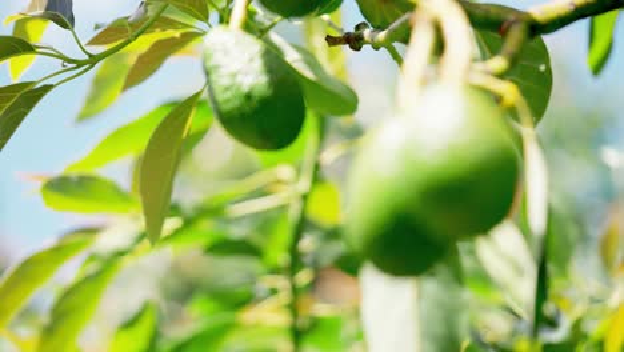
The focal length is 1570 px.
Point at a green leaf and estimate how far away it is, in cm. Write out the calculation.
Pixel: (164, 164)
Endpoints: (151, 240), (192, 95)
Size in the image = √((192 − 151)² + (240 − 95)²) = 151 px
Physical size ≈ 11.5 cm
Distance = focal length × physical size ÷ size in the image = 1570 × 11.5 ÷ 151 = 119.6 cm
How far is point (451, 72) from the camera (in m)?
0.703
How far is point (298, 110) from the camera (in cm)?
103.7
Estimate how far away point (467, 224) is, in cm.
71.3
